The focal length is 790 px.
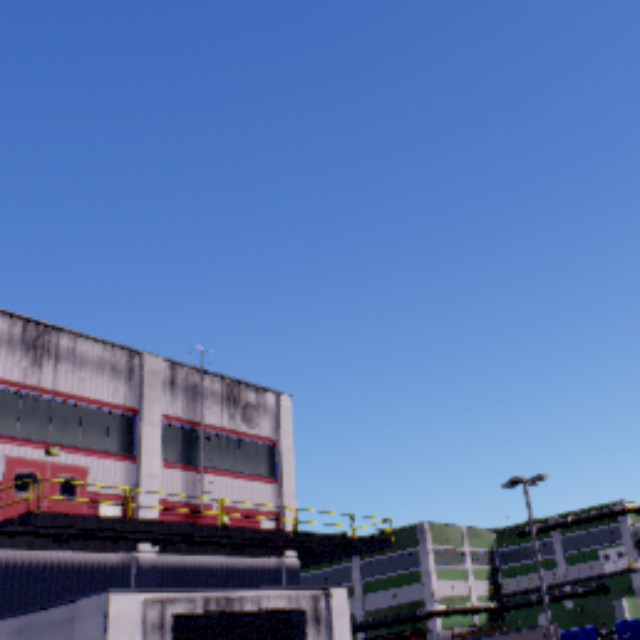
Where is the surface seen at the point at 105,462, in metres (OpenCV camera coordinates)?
(-7.07, 4.92, 30.81)

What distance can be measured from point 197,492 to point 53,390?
7.22 m

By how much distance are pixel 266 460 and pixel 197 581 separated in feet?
22.2

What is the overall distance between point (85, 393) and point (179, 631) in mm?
12060

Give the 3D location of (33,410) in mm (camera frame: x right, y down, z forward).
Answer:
(-8995, 2873, 29323)

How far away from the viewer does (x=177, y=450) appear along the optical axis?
1331 inches

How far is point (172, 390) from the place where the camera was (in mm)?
34305

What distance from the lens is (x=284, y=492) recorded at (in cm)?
3758

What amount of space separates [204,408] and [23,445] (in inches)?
330

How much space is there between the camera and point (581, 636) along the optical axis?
6767 cm

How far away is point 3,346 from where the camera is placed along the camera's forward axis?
29.0m

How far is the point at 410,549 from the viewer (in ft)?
265

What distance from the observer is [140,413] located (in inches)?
1280

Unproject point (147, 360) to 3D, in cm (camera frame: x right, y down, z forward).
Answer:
(-624, 148, 3342)

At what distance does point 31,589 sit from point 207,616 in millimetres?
7936

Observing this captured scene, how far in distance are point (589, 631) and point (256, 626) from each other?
54.2 meters

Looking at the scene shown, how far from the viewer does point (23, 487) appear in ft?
92.2

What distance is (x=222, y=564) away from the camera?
33747 mm
